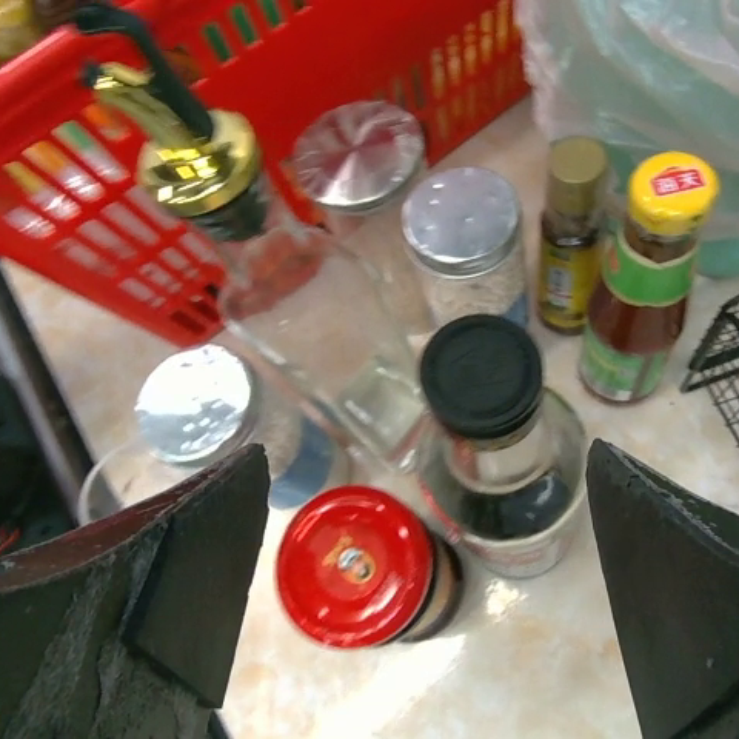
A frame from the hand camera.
The straight-line distance between the gripper tips and the small bottle seen at (638, 304) is 17 centimetres.
Between the silver-lidded jar seen at (461, 219) and the red-lidded jar seen at (368, 578), my fingertips are closest to the red-lidded jar.
